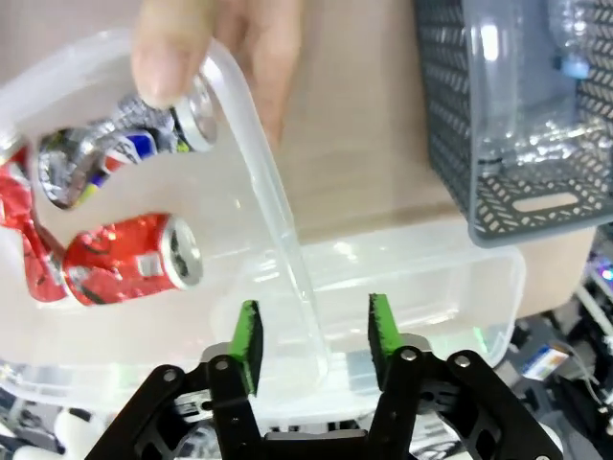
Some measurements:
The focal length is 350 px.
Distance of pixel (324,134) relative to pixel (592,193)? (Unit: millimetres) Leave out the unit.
300
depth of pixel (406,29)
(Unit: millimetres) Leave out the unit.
272
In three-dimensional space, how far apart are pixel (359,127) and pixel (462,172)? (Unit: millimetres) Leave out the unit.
114
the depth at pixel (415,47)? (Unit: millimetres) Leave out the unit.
281
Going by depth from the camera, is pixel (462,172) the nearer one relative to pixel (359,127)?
yep
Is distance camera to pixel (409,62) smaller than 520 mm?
yep
